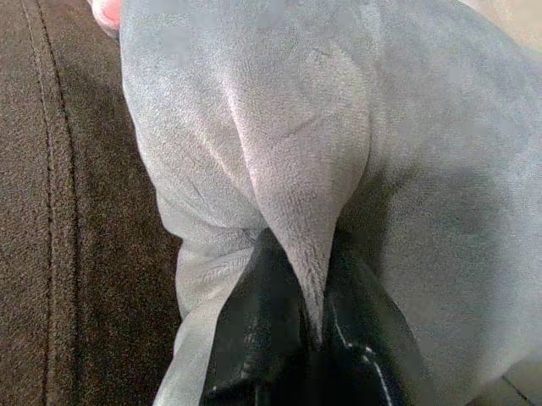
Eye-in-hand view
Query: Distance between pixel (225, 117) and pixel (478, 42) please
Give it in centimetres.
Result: They're about 10.4 centimetres apart.
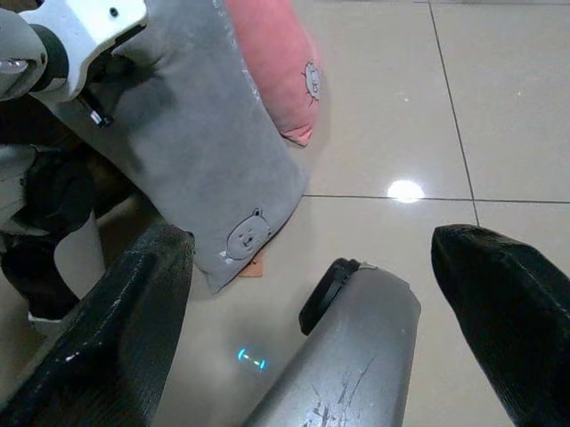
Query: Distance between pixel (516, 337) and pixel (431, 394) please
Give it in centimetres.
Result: They're about 51.3 centimetres apart.
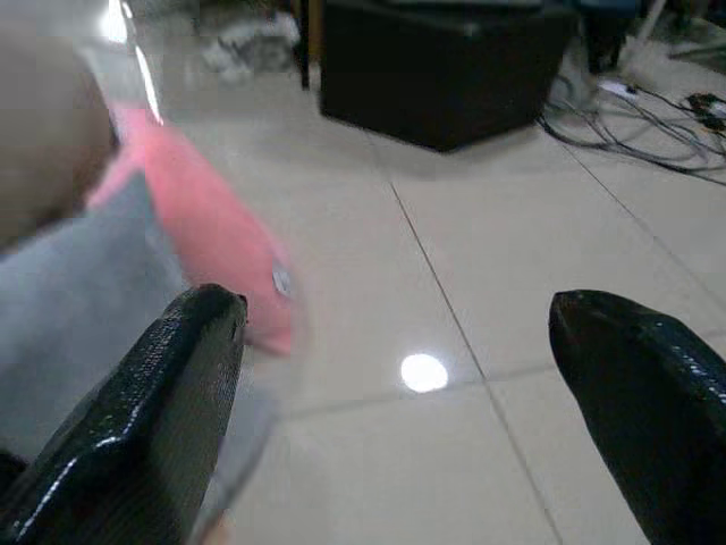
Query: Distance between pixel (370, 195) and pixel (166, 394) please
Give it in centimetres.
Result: They're about 96.1 centimetres apart.
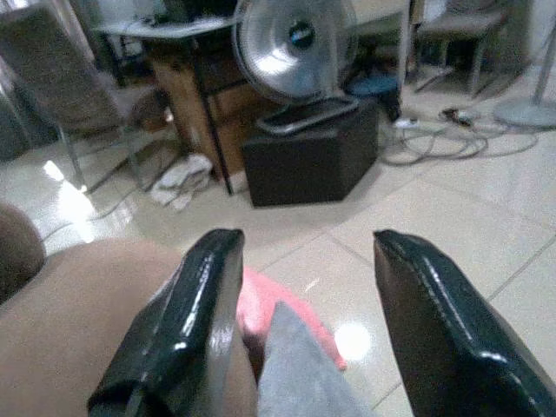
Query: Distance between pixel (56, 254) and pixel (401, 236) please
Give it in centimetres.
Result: They're about 88.0 centimetres apart.
